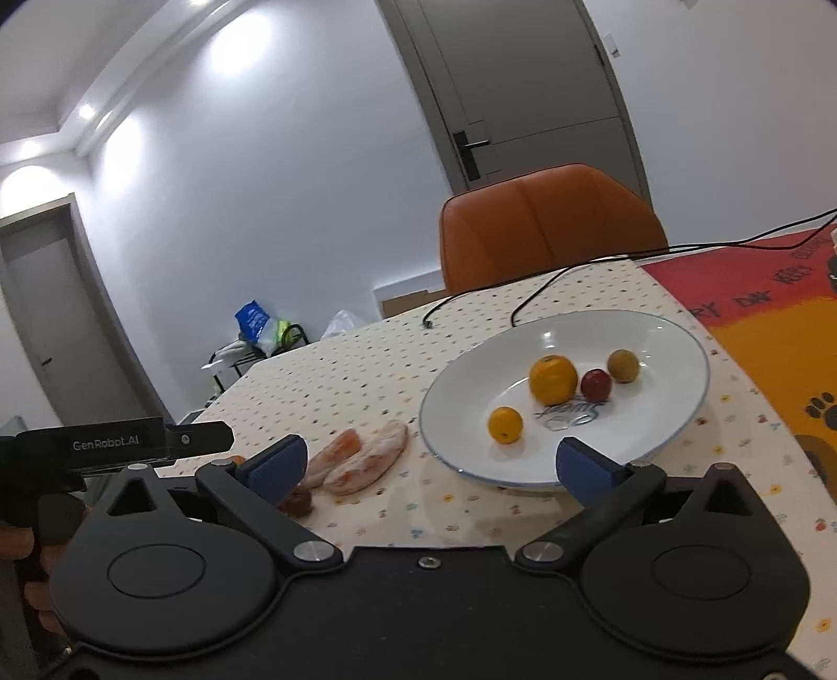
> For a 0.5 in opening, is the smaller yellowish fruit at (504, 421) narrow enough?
no
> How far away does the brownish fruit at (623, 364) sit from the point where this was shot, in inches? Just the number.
10.5
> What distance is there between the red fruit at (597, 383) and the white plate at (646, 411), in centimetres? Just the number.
4.3
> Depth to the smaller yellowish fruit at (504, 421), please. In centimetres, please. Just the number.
25.5
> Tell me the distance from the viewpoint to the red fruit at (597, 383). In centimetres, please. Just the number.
26.2
